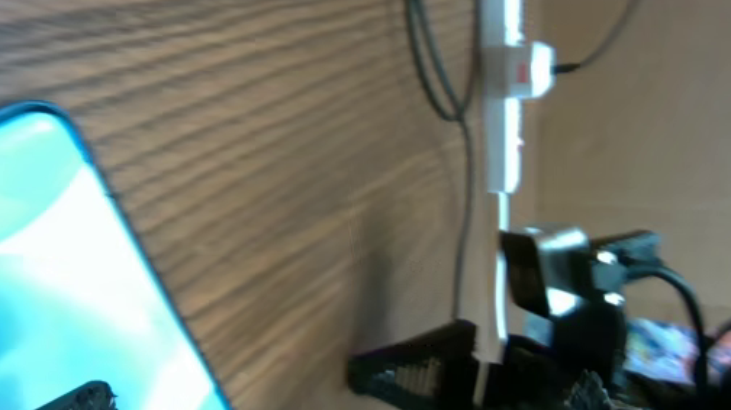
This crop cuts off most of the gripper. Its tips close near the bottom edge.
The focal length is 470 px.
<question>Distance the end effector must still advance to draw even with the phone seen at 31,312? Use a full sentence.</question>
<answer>Along the gripper's pointing direction, the phone seen at 31,312 lies ahead of the fingertips by 0.6in.</answer>
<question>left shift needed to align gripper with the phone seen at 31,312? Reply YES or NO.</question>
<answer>YES</answer>
